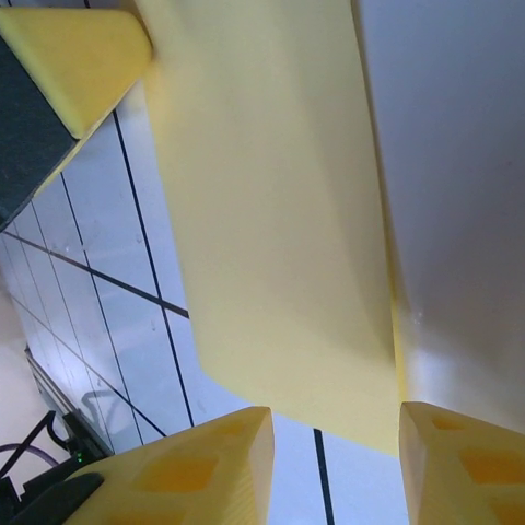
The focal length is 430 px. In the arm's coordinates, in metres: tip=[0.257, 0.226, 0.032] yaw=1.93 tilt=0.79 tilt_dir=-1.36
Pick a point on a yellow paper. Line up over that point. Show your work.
Yellow paper: pixel (255, 90)
Spot straight below the gripper: (395, 383)
Error right in the image ≈ -0.045 m
Error up in the image ≈ 0.069 m
Image right, in the arm's axes = (cos(yaw), sin(yaw)) = (cos(1.93), sin(1.93)) = (-0.352, 0.936)
Image up, in the arm's axes = (-sin(yaw), cos(yaw)) = (-0.936, -0.352)
Move = error right × image right + error up × image up = -0.045 × (-0.352, 0.936) + 0.069 × (-0.936, -0.352) = (-0.049, -0.066) m
Goal = tip + move = (0.257, 0.226) + (-0.049, -0.066) = (0.208, 0.160) m
Distance to move = √((-0.049)² + (-0.066)²) = 0.082 m
Lined up before moving (within 0.02 m)? 0.082 ≥ 0.02, so no
